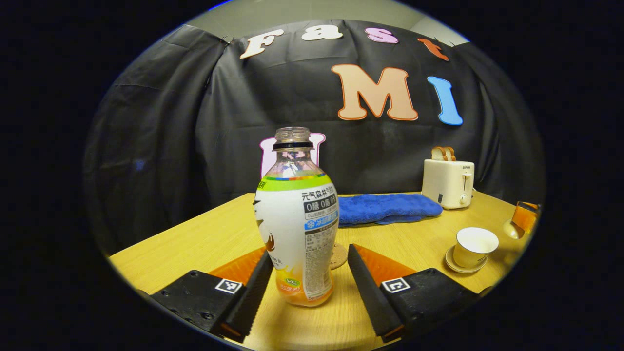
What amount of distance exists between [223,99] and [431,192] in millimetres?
1008

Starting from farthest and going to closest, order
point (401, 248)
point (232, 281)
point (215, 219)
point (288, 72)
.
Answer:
point (288, 72) → point (215, 219) → point (401, 248) → point (232, 281)

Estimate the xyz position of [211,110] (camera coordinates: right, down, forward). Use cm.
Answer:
(-49.7, -39.2, 58.6)

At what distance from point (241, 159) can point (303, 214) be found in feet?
2.163

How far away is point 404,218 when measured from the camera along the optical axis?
0.321 m

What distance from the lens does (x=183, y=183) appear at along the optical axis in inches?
21.86

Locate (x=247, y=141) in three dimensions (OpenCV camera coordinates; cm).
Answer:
(-28.5, -19.7, 63.7)

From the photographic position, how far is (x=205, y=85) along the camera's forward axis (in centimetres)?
55.2

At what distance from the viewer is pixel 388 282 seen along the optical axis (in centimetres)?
6.6

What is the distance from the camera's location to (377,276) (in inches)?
3.17

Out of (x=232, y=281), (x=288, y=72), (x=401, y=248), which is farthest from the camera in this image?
(x=288, y=72)

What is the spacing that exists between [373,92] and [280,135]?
616 mm

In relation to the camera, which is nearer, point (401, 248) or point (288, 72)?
point (401, 248)

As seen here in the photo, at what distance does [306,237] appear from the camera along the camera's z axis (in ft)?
0.293

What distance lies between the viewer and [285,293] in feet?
0.356

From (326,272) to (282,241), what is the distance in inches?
2.38

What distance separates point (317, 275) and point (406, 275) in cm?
6.9

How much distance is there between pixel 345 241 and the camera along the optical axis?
0.260 meters

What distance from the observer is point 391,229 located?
289 mm

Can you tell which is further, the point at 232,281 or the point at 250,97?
the point at 250,97

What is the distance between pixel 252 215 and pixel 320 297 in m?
0.364

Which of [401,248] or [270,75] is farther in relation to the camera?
[270,75]

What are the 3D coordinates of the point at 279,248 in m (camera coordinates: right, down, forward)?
(-0.022, 0.052, 0.094)
